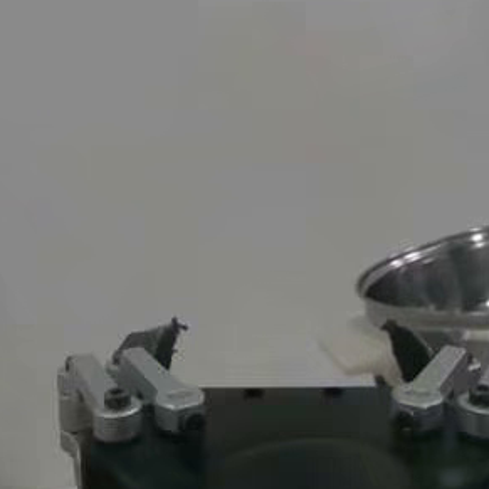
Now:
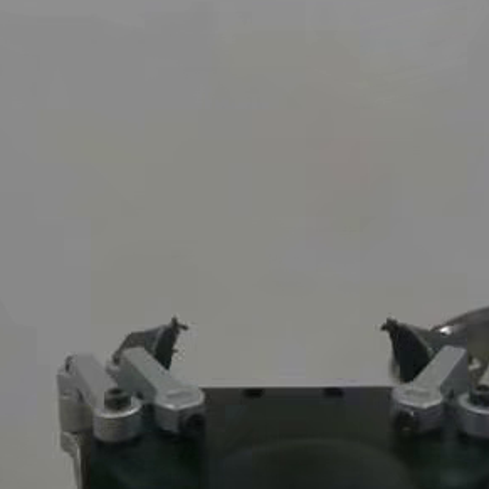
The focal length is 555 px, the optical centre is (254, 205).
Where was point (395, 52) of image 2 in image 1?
out of view
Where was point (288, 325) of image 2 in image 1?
[262, 260]
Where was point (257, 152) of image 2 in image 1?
[232, 89]
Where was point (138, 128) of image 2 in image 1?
[111, 65]
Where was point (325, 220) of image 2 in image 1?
[298, 158]
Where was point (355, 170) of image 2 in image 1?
[328, 108]
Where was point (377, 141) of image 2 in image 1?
[349, 80]
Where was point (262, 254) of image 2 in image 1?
[237, 191]
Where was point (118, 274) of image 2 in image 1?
[94, 212]
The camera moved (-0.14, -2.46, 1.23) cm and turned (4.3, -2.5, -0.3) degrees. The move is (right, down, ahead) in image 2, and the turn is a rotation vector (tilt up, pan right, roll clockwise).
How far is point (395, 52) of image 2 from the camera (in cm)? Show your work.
In image 1: out of view, so can't triangulate
Depth ≈ 66.2 cm
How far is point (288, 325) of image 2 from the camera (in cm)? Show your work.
In image 1: (262, 260)
Lens distortion: small
Without the rotation = (262, 260) rotated by (-4.3, 2.5, 0.3) degrees = (286, 303)
Disparity in y = 303 - 325 = -22 px
Pixels from centre = 303 - 205 = 98 px
Depth = (focal length * move down - pixels from centre * move ahead) / disparity = (555 * (-2.46) - 98 * 1.23) / (-22) = (-1365.3 - 120.54) / (-22) = -1485.84 / (-22) = 67.5 cm
